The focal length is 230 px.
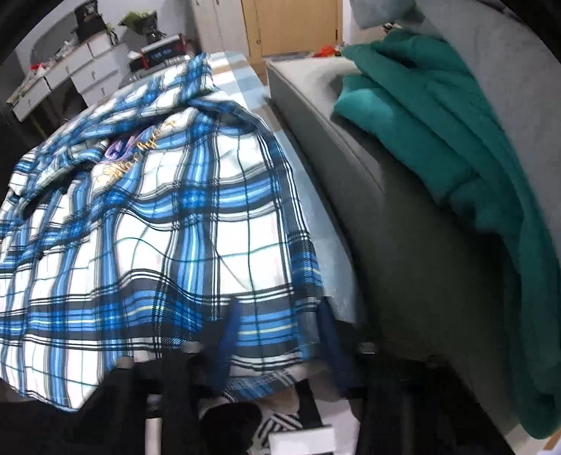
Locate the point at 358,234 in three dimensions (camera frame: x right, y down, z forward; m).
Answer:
(0.046, 0.004, 0.133)

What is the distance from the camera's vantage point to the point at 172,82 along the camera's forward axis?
27.6cm

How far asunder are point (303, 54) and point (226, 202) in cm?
201.7

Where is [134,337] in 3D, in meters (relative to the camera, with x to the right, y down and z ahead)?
(-0.086, 0.063, 0.107)

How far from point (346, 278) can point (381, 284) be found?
26mm

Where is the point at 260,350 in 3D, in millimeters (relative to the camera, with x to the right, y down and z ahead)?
(-10, 61, 106)

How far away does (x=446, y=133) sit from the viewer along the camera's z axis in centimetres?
7.4

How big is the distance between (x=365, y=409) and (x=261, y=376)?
0.065m

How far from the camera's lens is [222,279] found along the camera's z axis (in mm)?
133

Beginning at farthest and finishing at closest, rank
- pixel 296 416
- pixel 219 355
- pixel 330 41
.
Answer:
pixel 330 41
pixel 296 416
pixel 219 355

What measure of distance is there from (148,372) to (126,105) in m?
0.379

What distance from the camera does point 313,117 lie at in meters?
0.154

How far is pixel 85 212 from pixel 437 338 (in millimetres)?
282

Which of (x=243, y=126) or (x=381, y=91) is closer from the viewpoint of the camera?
(x=381, y=91)

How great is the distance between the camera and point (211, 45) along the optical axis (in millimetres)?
1025

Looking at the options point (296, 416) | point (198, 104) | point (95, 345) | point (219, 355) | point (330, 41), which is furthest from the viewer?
point (330, 41)

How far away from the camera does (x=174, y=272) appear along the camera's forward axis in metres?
0.131

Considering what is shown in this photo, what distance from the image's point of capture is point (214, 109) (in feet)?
0.772

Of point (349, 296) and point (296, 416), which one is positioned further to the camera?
point (296, 416)

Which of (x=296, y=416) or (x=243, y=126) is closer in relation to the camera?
(x=243, y=126)

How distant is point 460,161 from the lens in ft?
0.234

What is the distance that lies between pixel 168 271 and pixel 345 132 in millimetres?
137

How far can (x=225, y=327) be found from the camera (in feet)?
0.292
